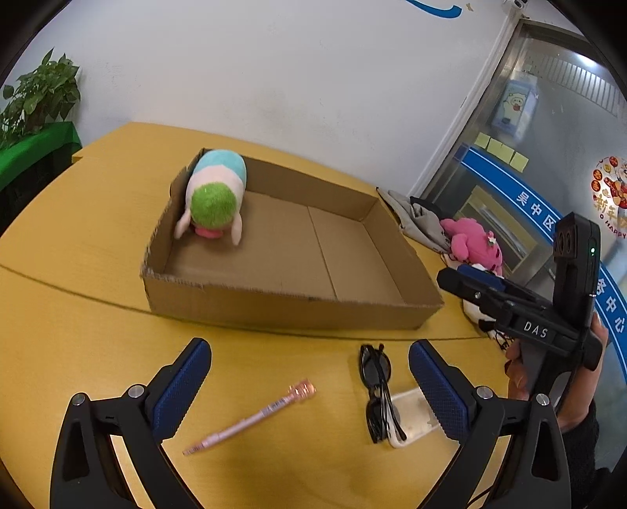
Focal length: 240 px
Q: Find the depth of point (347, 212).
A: 60.2 cm.
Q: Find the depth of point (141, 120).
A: 62.6 cm.
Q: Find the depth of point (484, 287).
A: 12.5 cm.
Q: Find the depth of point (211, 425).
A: 18.1 cm.
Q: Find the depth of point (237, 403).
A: 21.1 cm.
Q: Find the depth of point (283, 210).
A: 50.8 cm.
